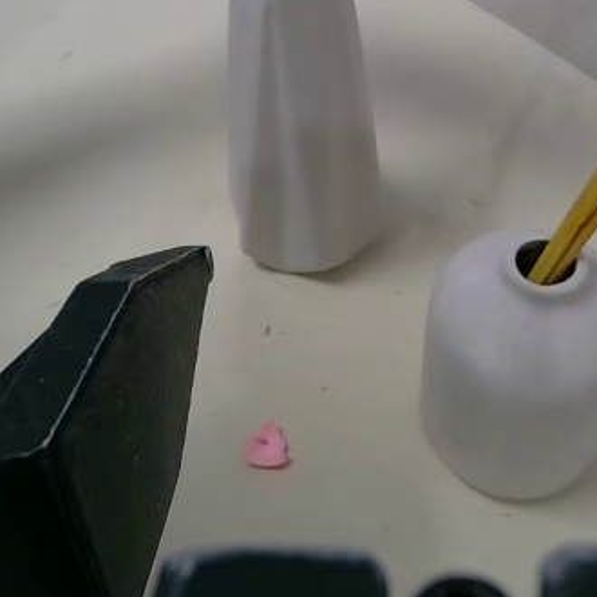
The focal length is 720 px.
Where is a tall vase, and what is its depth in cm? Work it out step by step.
Location: (306, 172)
Edges: (231, 109), (370, 107)
Size in the image = √((370 - 231)² + (109 - 107)²) = 139 px
Physical size ≈ 5.7 cm
Distance = focal length · physical size / size in the image = 720 · 5.7 / 139 = 29.5 cm
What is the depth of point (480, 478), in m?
0.249
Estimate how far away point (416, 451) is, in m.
0.271
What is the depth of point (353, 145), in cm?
30.1
